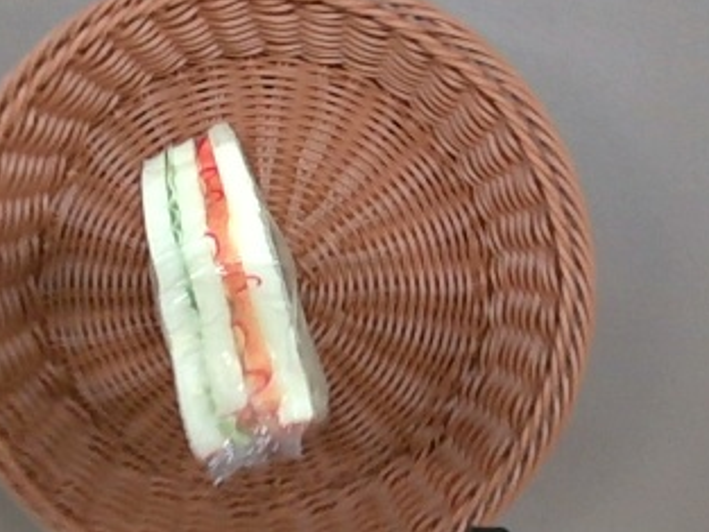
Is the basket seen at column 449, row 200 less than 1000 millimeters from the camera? Yes
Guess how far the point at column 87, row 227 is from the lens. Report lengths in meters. It's roughly 0.414 meters from the lens.
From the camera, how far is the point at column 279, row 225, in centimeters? About 41.4 centimeters from the camera.
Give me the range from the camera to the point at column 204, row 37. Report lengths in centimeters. Roughly 38.8 centimeters.
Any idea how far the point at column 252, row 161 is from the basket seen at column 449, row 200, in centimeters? Approximately 9.6 centimeters.
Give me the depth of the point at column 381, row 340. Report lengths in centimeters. The point at column 381, row 340 sits about 43.2 centimeters away.
